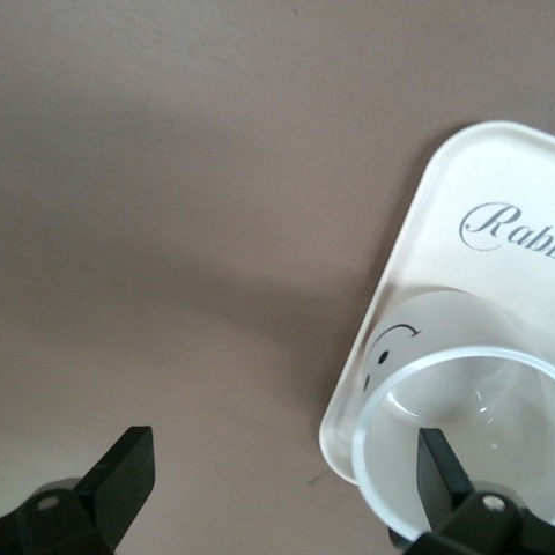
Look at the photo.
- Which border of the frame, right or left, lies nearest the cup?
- Right.
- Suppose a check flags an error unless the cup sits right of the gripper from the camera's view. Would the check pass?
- Yes.
